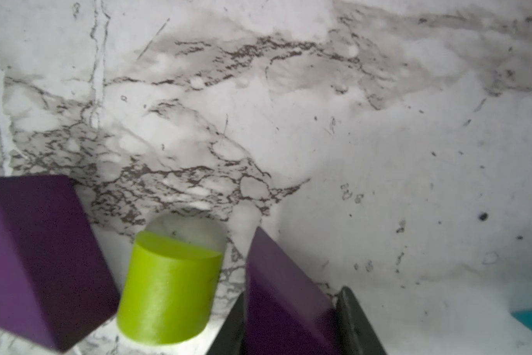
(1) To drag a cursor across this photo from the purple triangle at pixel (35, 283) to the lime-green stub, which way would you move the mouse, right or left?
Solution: right
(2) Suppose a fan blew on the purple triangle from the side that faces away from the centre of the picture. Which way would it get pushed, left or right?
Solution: right
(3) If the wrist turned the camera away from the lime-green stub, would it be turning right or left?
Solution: right
